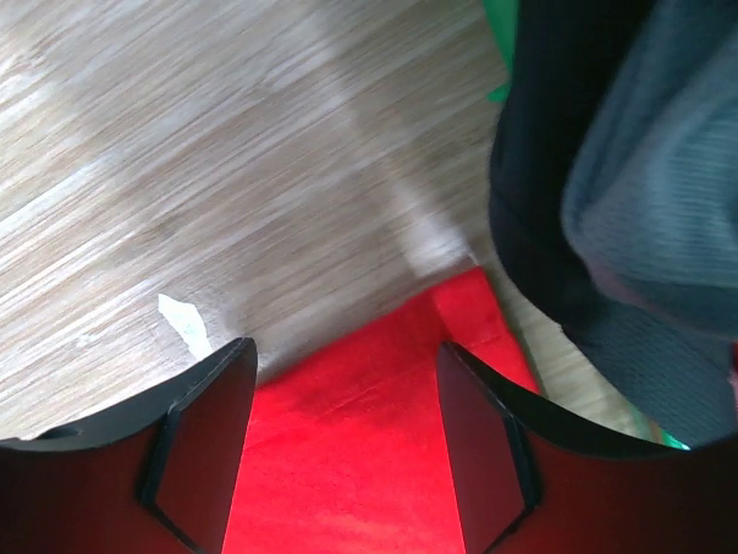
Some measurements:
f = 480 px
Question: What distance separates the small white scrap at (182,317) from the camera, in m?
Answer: 0.147 m

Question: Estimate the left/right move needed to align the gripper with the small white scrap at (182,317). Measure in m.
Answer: left 0.049 m

